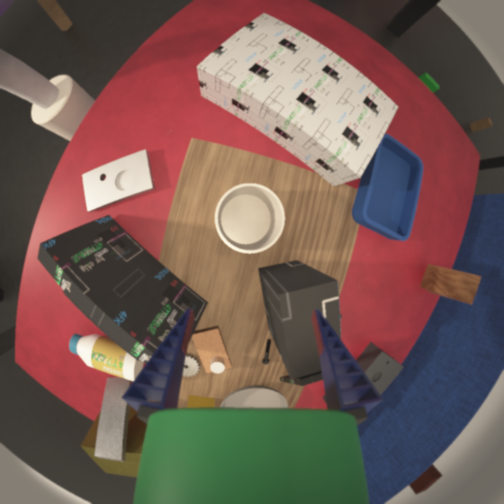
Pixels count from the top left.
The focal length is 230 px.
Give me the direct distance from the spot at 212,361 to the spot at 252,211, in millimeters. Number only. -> 199
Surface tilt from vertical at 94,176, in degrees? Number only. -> 89
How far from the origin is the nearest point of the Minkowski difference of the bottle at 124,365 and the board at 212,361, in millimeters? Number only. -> 74
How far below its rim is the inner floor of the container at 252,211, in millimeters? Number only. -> 47
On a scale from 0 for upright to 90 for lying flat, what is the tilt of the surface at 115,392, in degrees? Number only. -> 23
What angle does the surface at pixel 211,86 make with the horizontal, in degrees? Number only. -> 90
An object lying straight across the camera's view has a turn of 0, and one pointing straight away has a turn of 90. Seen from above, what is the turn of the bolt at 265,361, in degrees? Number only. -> 84
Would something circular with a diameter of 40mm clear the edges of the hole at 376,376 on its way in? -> nope
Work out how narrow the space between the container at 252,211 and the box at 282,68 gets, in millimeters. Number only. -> 69
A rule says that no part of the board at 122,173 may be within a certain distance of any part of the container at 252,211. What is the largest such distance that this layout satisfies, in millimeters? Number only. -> 85
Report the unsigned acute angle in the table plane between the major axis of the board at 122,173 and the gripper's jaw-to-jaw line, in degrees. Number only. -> 14
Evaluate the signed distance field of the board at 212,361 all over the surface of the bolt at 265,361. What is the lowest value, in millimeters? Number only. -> 43
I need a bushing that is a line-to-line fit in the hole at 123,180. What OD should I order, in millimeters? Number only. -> 26
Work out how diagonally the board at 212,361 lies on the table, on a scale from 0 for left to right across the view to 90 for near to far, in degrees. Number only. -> 76
